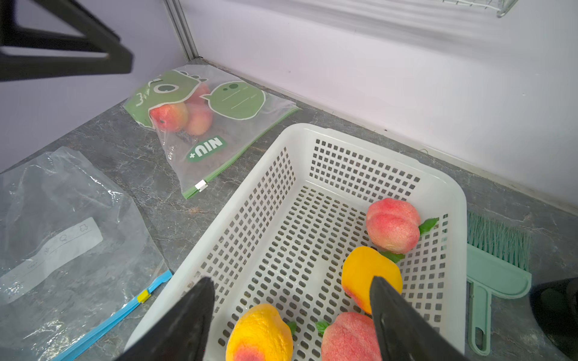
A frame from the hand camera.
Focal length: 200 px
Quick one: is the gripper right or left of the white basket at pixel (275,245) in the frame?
right

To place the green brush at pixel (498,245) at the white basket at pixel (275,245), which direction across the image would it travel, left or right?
left

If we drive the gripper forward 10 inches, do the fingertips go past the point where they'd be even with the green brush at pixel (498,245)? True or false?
true

